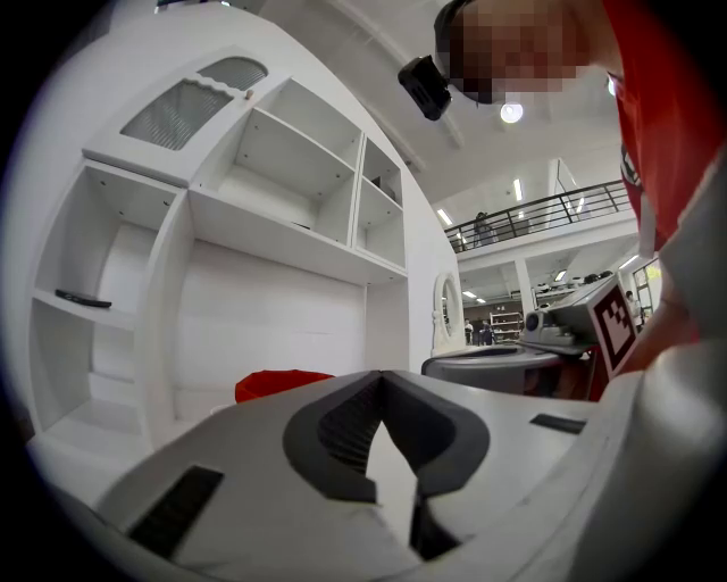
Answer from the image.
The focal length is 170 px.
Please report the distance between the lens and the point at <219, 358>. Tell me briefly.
37.5 cm or so.
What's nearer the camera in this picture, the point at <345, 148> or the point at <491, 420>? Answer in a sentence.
It's the point at <491, 420>.
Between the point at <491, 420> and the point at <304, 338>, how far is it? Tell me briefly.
About 61.0 cm.
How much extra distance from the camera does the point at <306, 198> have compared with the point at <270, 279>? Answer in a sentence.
It's 11.2 cm deeper.
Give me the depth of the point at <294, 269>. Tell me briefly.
Approximately 58.0 cm.
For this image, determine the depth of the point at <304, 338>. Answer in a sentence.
The depth is 57.8 cm.
